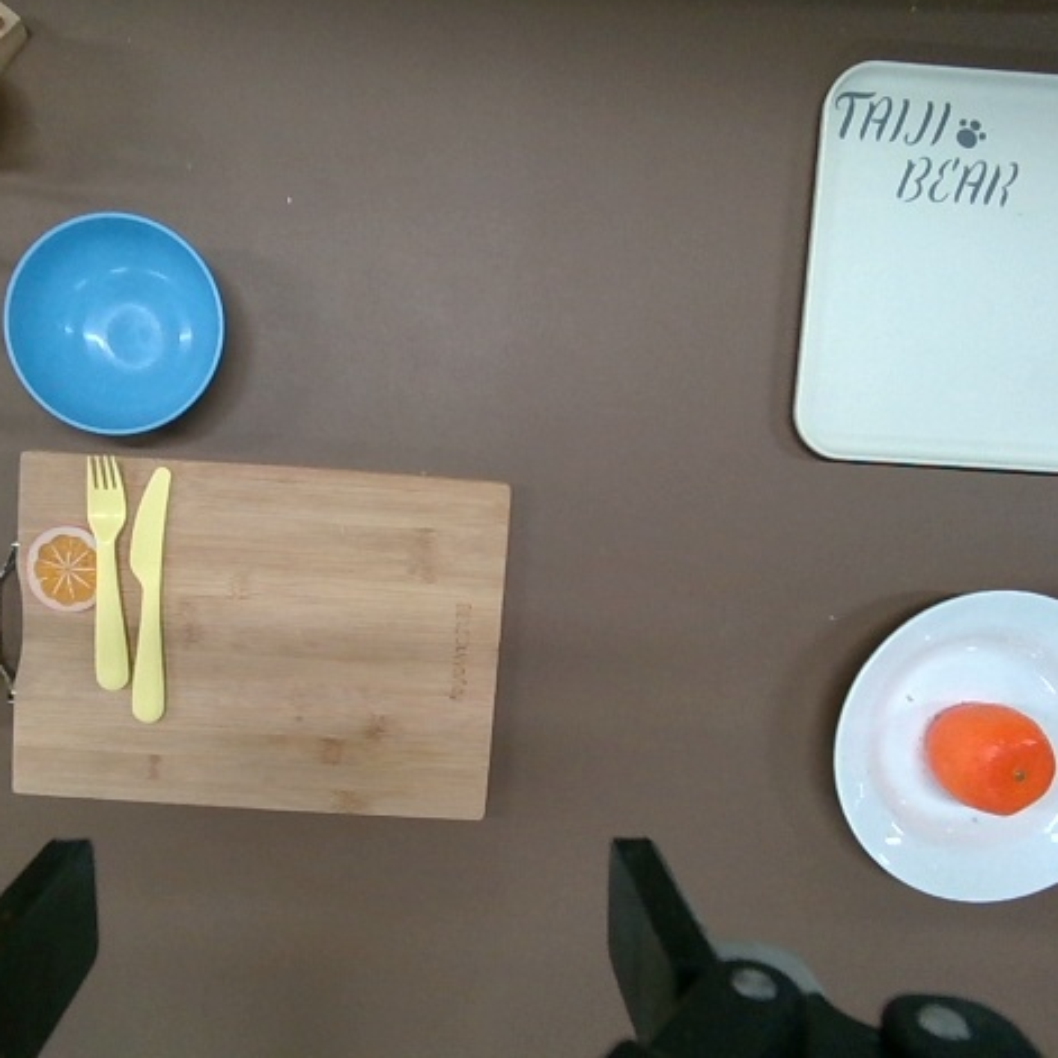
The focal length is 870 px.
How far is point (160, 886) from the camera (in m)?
0.615
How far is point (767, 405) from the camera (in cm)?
60.0
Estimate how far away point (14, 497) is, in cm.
58.7
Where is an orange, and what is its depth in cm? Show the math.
Position in the image: (989, 753)
Endpoints: (951, 794), (1027, 717)
Span in the image = sqrt((1027 - 951)^2 + (794 - 717)^2) = 108 px
Physical span: about 7.1 cm
Distance from the camera = focal length * physical span / span in the image = 870 * 7.1 / 108 = 57.2 cm
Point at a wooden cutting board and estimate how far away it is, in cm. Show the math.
Position in the image: (329, 596)
Endpoints: (23, 620), (498, 654)
Span in the image = sqrt((498 - 23)^2 + (654 - 620)^2) = 476 px
Physical span: about 32.2 cm
Distance from the camera = focal length * physical span / span in the image = 870 * 32.2 / 476 = 58.9 cm
